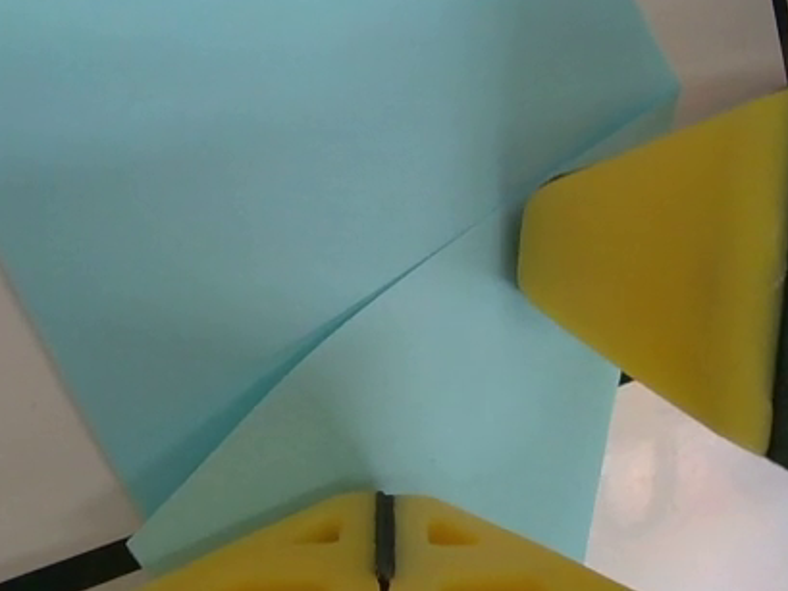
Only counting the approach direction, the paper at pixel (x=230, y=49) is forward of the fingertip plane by 0.9 in.
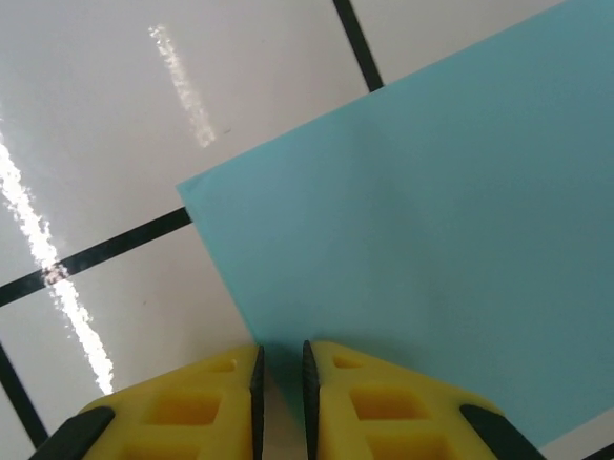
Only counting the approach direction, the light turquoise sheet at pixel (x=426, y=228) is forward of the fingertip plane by 0.7 in.
